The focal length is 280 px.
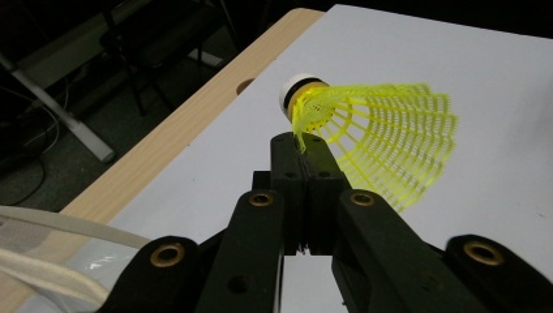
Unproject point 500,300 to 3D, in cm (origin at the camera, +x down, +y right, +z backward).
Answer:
(2.5, 3.9, -4.8)

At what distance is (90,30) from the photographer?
1.325 m

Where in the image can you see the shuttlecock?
(378, 133)

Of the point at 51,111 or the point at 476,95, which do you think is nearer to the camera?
the point at 476,95

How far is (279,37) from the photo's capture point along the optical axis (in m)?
0.540

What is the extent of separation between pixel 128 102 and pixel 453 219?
1.631 m

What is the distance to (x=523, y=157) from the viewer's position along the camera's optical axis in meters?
0.297

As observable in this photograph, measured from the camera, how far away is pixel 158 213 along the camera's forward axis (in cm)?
32.7

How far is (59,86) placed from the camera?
5.016ft

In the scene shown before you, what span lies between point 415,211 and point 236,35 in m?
1.168

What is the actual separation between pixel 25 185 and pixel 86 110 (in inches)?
18.86

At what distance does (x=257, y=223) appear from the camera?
66mm

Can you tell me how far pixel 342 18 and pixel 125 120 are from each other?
1.294 m

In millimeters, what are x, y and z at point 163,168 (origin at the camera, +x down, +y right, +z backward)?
(18, -156, -396)

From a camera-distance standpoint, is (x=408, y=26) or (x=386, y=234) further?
(x=408, y=26)

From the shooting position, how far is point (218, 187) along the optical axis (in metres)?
0.335

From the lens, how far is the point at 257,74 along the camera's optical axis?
1.590ft

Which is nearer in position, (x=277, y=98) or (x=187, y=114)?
(x=277, y=98)
